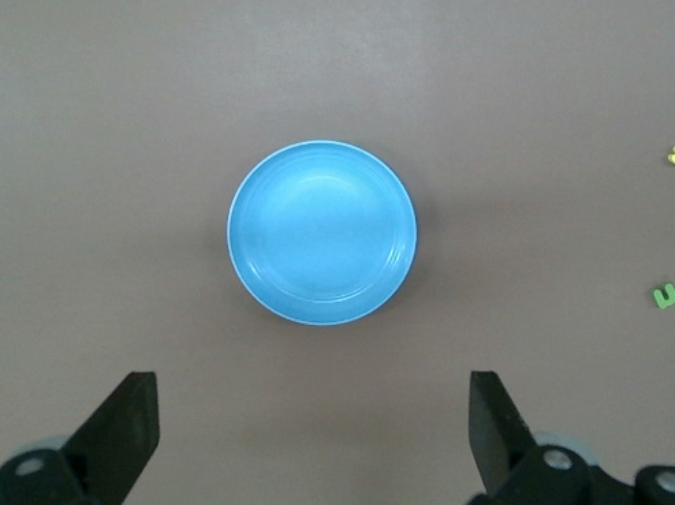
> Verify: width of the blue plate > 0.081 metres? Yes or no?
yes
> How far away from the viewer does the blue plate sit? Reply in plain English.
Maybe 0.572 metres.
